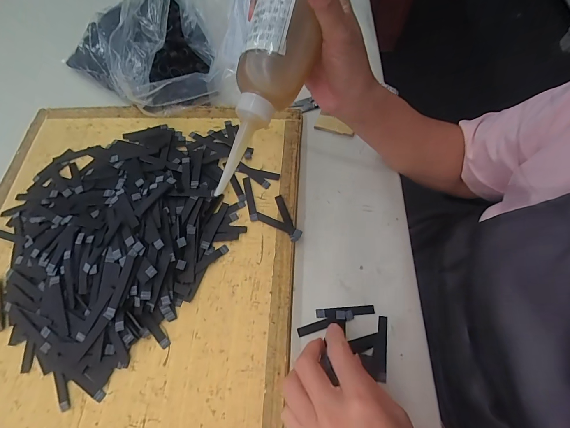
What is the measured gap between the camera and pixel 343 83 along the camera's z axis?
27.0 centimetres

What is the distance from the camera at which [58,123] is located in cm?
43.3

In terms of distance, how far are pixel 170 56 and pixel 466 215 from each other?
0.488 metres

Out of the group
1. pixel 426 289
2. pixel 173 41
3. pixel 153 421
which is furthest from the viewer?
pixel 173 41

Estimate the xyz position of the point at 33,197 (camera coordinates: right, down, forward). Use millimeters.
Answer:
(-316, -21, 380)

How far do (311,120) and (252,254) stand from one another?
0.216 metres

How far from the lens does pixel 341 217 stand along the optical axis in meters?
0.368

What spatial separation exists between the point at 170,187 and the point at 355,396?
0.909 feet

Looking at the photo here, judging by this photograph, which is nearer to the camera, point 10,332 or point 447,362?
point 10,332

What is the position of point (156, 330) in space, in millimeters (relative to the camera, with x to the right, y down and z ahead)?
(-131, 119, 308)

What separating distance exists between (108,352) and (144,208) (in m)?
0.146

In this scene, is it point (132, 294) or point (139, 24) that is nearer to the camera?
point (132, 294)

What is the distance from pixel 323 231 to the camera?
358 millimetres

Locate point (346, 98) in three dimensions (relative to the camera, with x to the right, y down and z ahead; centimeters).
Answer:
(5.8, -11.0, 28.6)

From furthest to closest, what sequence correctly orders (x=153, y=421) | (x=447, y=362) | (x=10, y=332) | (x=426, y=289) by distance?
(x=426, y=289)
(x=447, y=362)
(x=10, y=332)
(x=153, y=421)

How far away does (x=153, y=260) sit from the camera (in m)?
0.312

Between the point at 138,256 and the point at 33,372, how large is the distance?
0.497ft

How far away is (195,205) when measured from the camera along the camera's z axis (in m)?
0.348

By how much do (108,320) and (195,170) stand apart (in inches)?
7.33

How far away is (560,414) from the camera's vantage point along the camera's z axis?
0.217m

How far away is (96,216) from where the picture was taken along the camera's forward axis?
0.340 metres

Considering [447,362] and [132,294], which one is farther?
[447,362]

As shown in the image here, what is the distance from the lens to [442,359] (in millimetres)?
361
